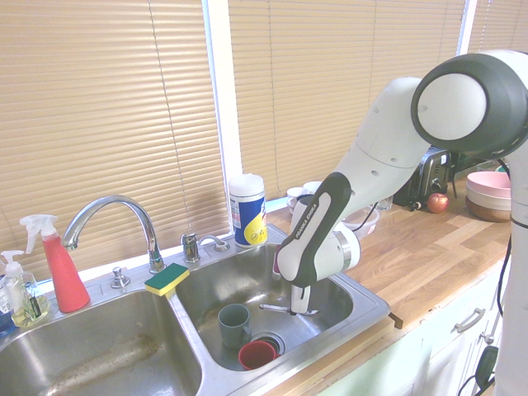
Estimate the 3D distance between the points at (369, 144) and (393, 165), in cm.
4.9
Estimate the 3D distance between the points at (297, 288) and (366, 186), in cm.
32.1
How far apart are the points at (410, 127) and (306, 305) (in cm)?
45.8
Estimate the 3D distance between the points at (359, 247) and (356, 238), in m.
0.019
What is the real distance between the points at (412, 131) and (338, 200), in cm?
14.9
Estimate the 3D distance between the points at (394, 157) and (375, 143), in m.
0.035
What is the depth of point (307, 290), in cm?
73.1
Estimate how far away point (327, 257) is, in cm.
62.5
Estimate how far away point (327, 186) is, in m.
0.546
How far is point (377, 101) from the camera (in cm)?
49.1
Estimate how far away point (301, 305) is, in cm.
74.0
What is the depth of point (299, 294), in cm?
73.3
